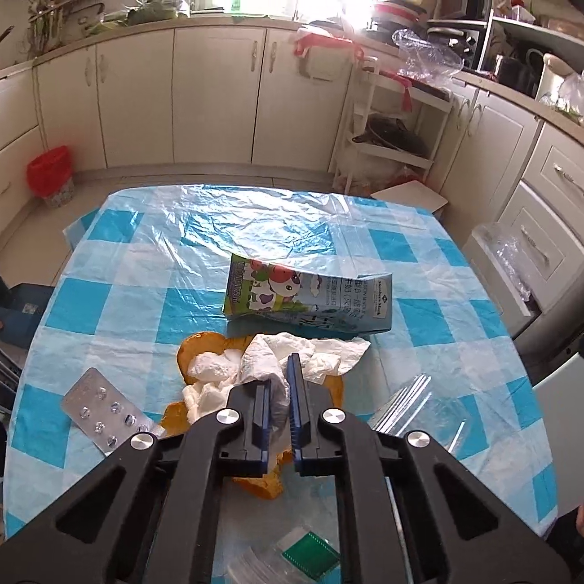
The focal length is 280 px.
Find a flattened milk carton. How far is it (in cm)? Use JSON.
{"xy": [303, 296], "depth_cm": 18.3}
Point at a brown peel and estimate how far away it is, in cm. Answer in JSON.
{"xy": [204, 348], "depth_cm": 18.0}
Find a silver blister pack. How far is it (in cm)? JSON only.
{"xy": [108, 411], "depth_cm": 15.4}
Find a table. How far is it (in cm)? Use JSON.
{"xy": [127, 279], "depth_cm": 23.3}
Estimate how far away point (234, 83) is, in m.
0.890
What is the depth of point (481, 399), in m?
0.190
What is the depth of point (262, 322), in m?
0.223
